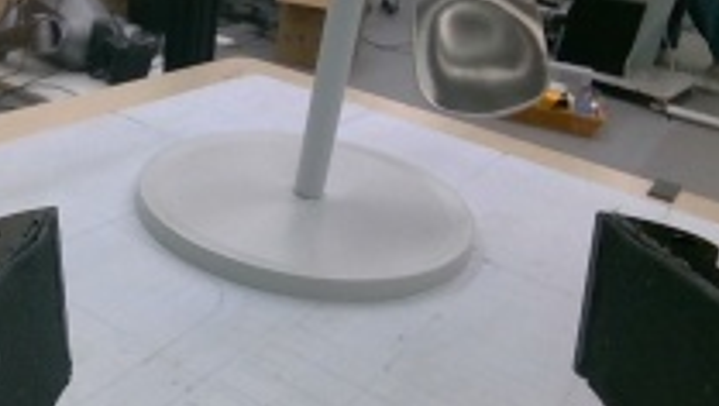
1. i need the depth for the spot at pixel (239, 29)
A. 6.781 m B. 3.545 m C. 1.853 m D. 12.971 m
B
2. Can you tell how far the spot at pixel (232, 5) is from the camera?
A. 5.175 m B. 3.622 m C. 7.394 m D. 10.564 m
B
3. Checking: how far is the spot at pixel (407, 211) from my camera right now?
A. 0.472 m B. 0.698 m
A
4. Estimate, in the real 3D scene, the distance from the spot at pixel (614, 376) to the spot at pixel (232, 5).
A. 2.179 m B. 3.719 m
B
